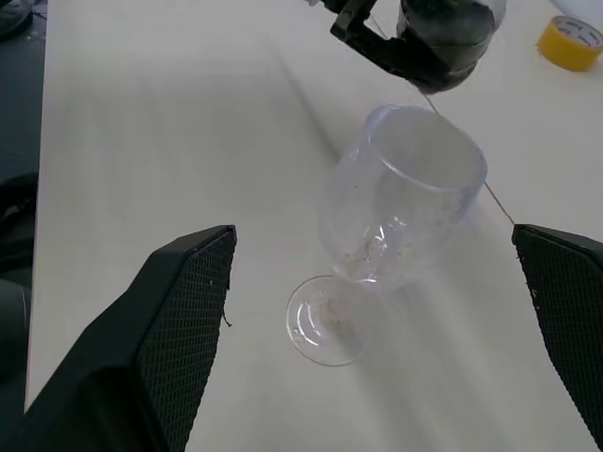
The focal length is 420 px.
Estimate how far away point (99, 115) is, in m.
0.374
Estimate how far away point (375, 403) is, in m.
0.279
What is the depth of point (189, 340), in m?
0.073
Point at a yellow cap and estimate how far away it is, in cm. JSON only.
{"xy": [571, 42], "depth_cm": 59.4}
